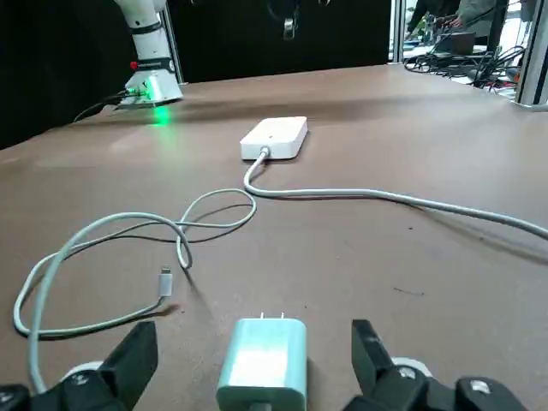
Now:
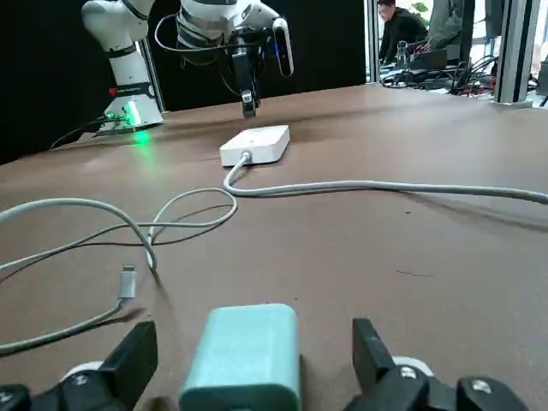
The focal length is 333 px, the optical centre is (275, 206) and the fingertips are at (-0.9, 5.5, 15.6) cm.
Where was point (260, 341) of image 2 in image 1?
[277, 351]
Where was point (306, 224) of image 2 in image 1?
[319, 232]
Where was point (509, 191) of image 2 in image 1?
[507, 219]
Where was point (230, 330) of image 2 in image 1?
[254, 339]
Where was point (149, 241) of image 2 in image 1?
[180, 242]
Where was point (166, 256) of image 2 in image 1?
[196, 255]
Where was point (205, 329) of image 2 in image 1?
[234, 335]
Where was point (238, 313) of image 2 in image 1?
[260, 324]
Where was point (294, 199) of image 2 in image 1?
[310, 204]
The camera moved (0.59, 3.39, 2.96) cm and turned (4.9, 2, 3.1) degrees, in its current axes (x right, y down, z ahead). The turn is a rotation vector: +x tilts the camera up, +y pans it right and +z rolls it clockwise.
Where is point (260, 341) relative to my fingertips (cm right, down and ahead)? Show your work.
In image 1: (277, 351)
Lens distortion: small
Without the rotation = (277, 351) rotated by (-4.9, -2, -3.1) degrees = (274, 386)
Shift in y = 386 - 341 = 45 px
Pixels from centre = 386 - 206 = 180 px
Depth = (focal length * move down - pixels from centre * move ahead) / shift = (333 * 3.39 - 180 * 2.96) / 45 = (1128.87 - 532.8) / 45 = 596.07 / 45 = 13.2 cm
Right of the camera = (x - centre x) * depth / focal length = (260 - 275) * 13.2 / 333 = -0.6 cm
Down from the camera = (y - centre y) * depth / focal length = (341 - 206) * 13.2 / 333 = 5.4 cm
From the fingertips = (right, down, depth) - fingertips = (-0.6, 5.4, 13.2) - (-0.9, 5.5, 15.6) = (0.3, -0.1, -2.4) cm
Between the fingers? yes
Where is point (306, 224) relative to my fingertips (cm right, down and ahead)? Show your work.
In image 1: (319, 232)
Lens distortion: small
Without the rotation = (319, 232) rotated by (-4.9, -2, -3.1) degrees = (310, 259)
Shift in y = 259 - 224 = 35 px
Pixels from centre = 259 - 206 = 53 px
Depth = (focal length * move down - pixels from centre * move ahead) / shift = (333 * 3.39 - 53 * 2.96) / 35 = (1128.87 - 156.88) / 35 = 971.99 / 35 = 27.8 cm
Right of the camera = (x - centre x) * depth / focal length = (306 - 275) * 27.8 / 333 = 2.6 cm
Down from the camera = (y - centre y) * depth / focal length = (224 - 206) * 27.8 / 333 = 1.5 cm
From the fingertips = (right, down, depth) - fingertips = (2.6, 1.5, 27.8) - (-0.9, 5.5, 15.6) = (3.5, -4.0, 12.2) cm
Between the fingers? no
